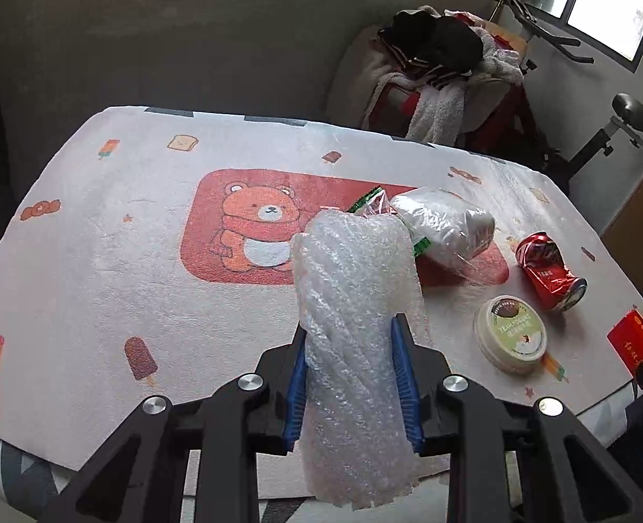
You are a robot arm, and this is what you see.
If you measured straight from the spot at pixel (x=583, y=188) to the round lidded tub at (x=510, y=334) with a ruler, what would you get? Tell me briefly.
146.8 centimeters
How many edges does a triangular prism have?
A triangular prism has nine edges.
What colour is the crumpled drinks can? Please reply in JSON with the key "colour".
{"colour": "red"}
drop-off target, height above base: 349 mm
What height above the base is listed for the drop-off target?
The drop-off target is listed at 349 mm above the base.
At what distance from the camera does the round lidded tub at (x=510, y=334) appear? Tell me briefly.
Approximately 26.8 centimeters.
Which lies at a shorter distance from the camera: the spot at pixel (x=512, y=58) or the table at (x=90, y=257)? Answer in a sentence.
That would be the table at (x=90, y=257).
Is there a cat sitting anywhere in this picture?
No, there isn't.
Could you estimate how far the crushed red can at (x=550, y=270) is from the camera? Answer in a sentence.
The crushed red can at (x=550, y=270) sits about 32.0 centimeters away.
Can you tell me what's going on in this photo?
A black gripper holds a piece of bubble wrap over a pale cloth printed with a bear and snacks, with a crushed can, a round tub and a clear plastic bag nearby, and a pile of clothes in the background.
